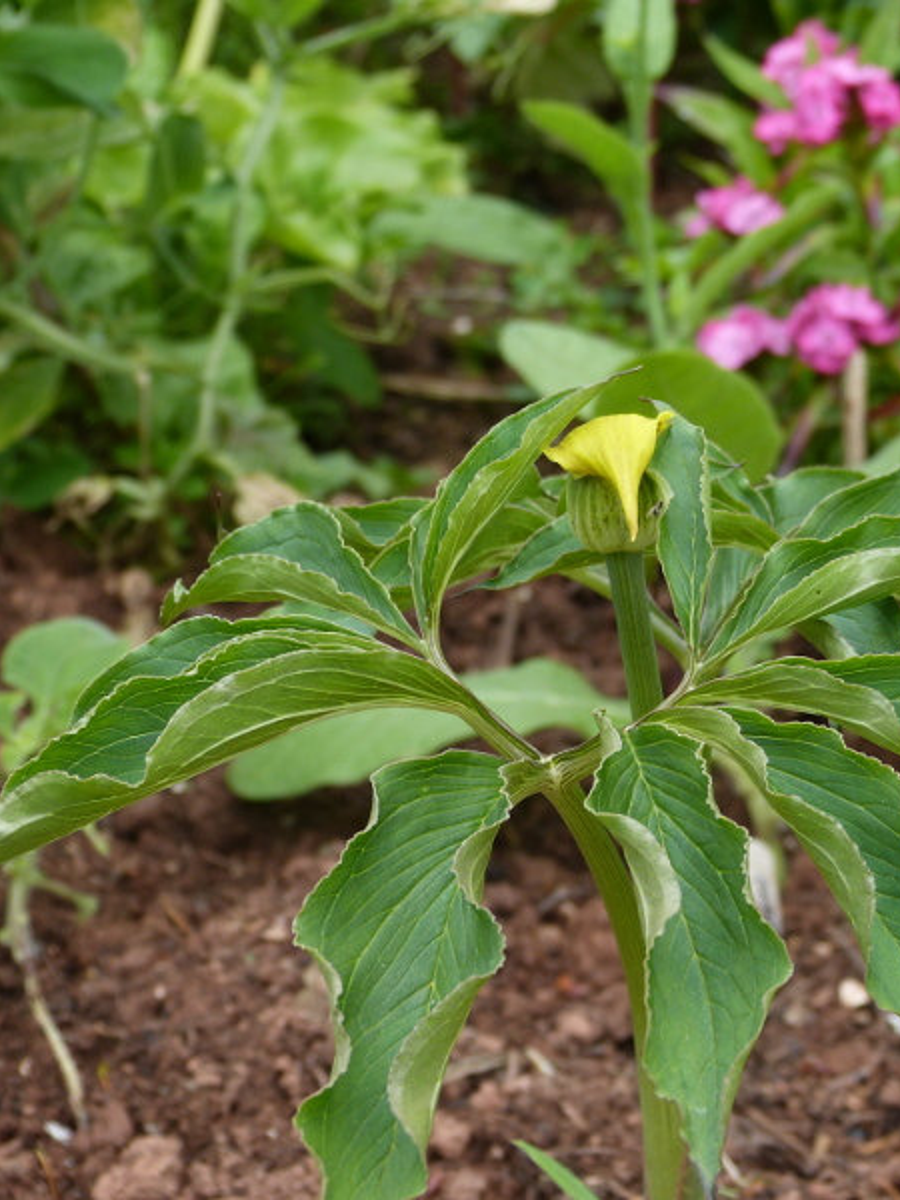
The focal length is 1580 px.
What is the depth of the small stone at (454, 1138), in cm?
159.0
